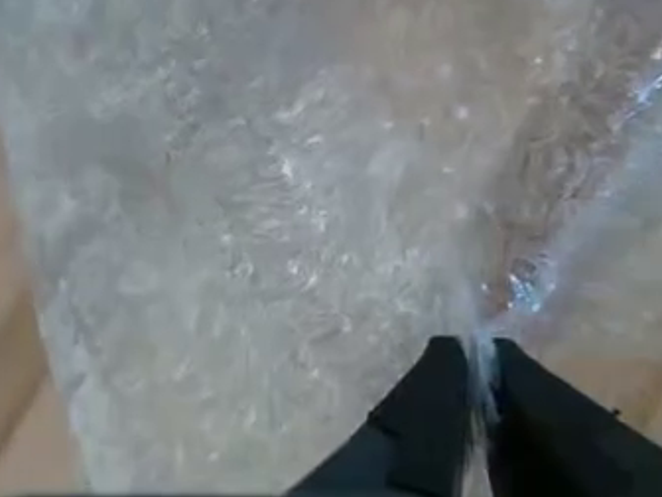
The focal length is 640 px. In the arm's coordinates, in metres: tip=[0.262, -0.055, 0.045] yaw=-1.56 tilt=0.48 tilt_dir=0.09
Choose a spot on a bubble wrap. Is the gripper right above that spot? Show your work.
Bubble wrap: pixel (617, 131)
Going straight down, the gripper lands at: (470, 366)
Offset right in the picture ≈ 0.038 m
Offset up in the picture ≈ 0.057 m
Picture right, in the arm's axes = (cos(yaw), sin(yaw)) = (cos(-1.56), sin(-1.56)) = (0.011, -1.000)
Picture up, in the arm's axes = (-sin(yaw), cos(yaw)) = (1.000, 0.011)
Move = offset right × picture right + offset up × picture up = 0.038 × (0.011, -1.000) + 0.057 × (1.000, 0.011) = (0.057, -0.037) m
Goal = tip + move = (0.262, -0.055) + (0.057, -0.037) = (0.319, -0.092) m
Distance to move = √(0.057² + (-0.037)²) = 0.068 m
Lined up (within 0.02 m)? 0.068 ≥ 0.02, so no
